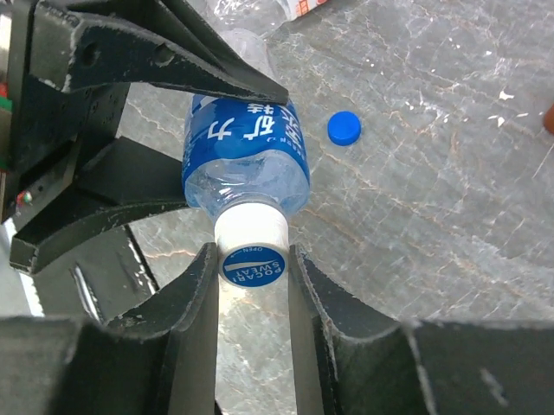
Compared with the spot at (480, 180), the spot at (287, 48) is farther from the lens by 3.3 inches.
The camera sees the spot at (441, 73) at a depth of 13.7 inches.
The spot at (417, 145) appears at a camera distance of 13.1 inches.
The distance between the camera and the spot at (189, 234) comes out to 14.0 inches.
In this image, the depth of the spot at (331, 54) is roughly 15.0 inches.
